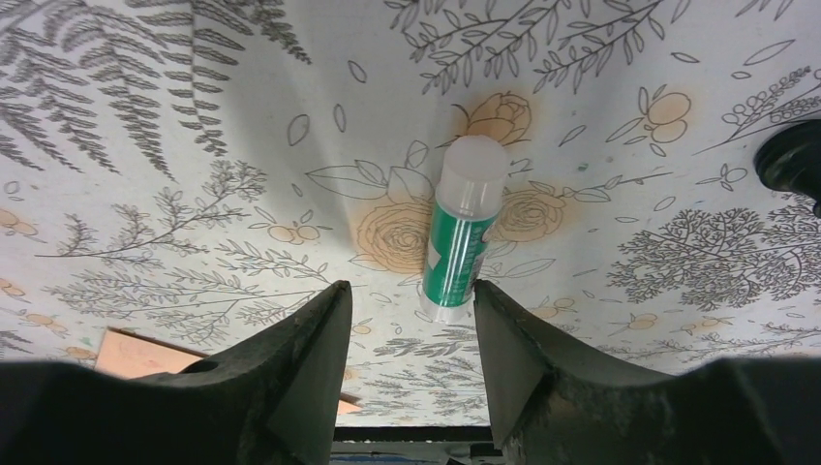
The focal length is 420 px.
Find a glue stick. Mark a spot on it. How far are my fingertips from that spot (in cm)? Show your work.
Where the fingertips would meet: at (412, 288), depth ~ 14.9 cm
Glue stick: at (474, 170), depth ~ 11.3 cm
Ahead = object depth - fingertip depth = 11.3 - 14.9 = -3.6 cm
Right of the fingertips ~ 1.7 cm
Down from the fingertips ~ -3.6 cm
Distance = sqrt(ahead**2 + right**2 + down**2) = sqrt((-3.6)**2 + 1.7**2 + (-3.6)**2) = 5.4 cm
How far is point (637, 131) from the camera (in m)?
0.114
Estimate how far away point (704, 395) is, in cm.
3.6
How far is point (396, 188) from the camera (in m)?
0.135
